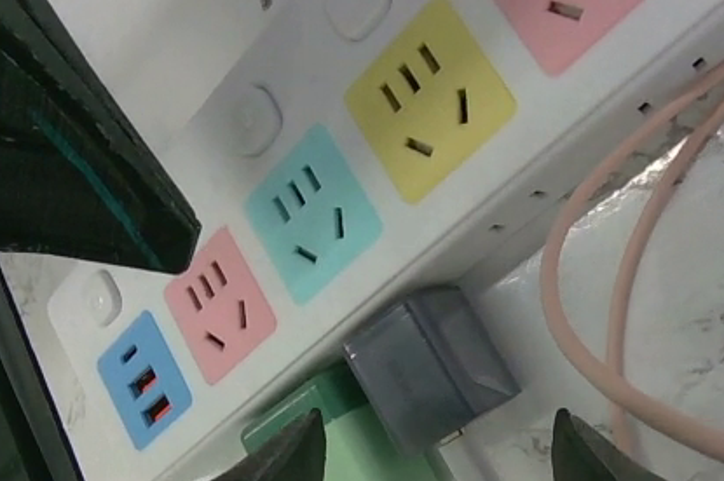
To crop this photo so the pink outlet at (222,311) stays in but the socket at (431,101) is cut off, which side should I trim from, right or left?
right

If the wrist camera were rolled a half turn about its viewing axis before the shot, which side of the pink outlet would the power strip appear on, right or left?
left

